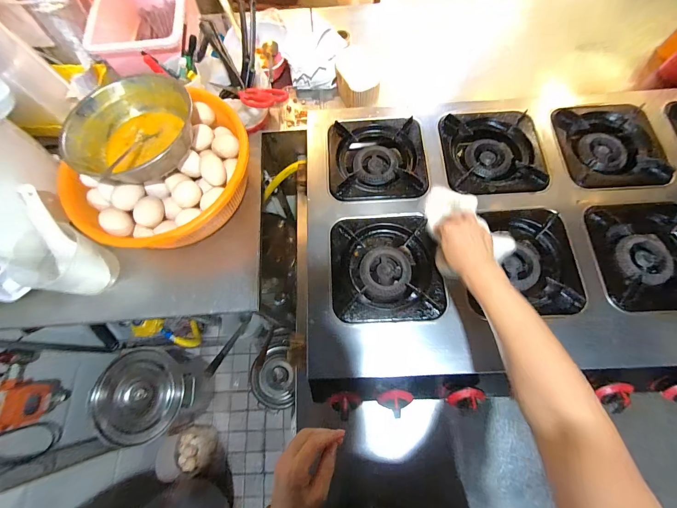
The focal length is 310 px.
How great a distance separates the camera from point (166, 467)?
1.112 metres

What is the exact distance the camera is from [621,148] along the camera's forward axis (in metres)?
0.590

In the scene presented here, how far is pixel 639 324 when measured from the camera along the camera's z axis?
1.555 feet

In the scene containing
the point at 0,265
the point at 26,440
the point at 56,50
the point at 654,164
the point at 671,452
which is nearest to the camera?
the point at 0,265

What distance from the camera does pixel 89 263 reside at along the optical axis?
52.7cm

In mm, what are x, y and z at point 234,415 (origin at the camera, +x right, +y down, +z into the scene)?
(-428, 664, 1259)

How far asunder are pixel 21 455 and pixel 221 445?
588 millimetres

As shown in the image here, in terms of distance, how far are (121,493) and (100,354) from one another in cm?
47.2

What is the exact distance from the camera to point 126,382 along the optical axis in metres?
1.069

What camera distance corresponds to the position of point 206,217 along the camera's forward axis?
0.501 meters

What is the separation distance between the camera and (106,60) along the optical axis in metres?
0.675

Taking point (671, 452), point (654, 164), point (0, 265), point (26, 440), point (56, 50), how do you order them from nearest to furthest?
point (0, 265) < point (654, 164) < point (56, 50) < point (26, 440) < point (671, 452)

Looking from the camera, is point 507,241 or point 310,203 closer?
point 507,241

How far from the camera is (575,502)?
246 mm

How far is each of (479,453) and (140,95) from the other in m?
0.854

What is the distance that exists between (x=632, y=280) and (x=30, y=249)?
0.985m

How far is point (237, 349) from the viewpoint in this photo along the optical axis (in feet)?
4.409

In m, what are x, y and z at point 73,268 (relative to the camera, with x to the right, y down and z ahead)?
(-0.444, 0.025, 0.514)

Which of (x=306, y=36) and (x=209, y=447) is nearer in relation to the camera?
(x=306, y=36)

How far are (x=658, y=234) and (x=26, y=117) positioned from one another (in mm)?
1282

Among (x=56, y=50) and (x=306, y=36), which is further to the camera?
(x=56, y=50)

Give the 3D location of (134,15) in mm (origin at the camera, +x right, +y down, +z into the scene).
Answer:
(-509, -592, 764)

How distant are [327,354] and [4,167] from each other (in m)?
0.594
